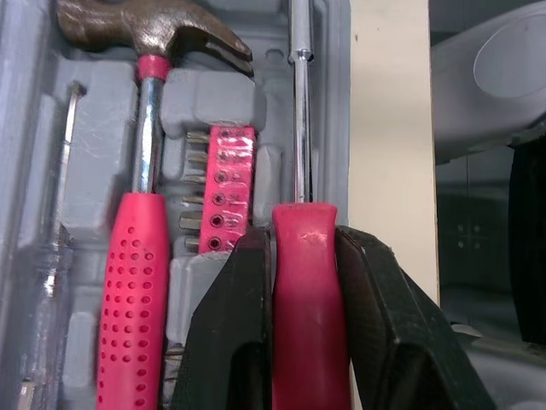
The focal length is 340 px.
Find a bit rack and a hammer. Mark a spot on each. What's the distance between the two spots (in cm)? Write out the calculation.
Bit rack: pixel (223, 189), depth ≈ 12.2 cm
Hammer: pixel (141, 214), depth ≈ 11.8 cm
Gap across the image ≈ 3.0 cm
Depth gap = 12.2 − 11.8 = 0.4 cm
Total distance = √(gap across the image² + depth gap²) = √(3.0² + 0.4²) = 3.0 cm
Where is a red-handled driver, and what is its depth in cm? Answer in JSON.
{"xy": [304, 299], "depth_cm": 8.1}
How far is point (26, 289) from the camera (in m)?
0.115
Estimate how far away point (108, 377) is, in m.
0.113
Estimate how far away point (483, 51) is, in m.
0.224
